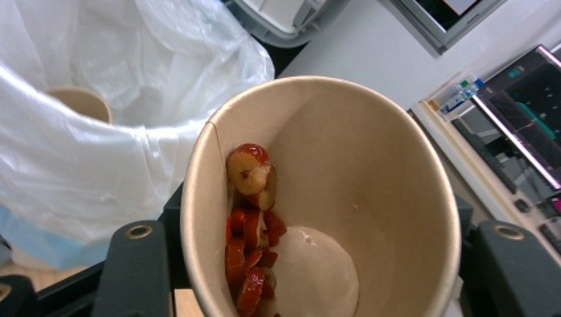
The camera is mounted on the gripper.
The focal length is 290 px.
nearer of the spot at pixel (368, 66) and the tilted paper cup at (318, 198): tilted paper cup at (318, 198)
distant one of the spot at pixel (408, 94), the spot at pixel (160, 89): spot at pixel (408, 94)
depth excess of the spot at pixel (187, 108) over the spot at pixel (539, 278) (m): 0.251
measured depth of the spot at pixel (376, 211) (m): 0.109
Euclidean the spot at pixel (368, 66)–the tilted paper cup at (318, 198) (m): 1.477
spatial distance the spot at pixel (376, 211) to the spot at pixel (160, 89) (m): 0.275
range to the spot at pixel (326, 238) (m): 0.147
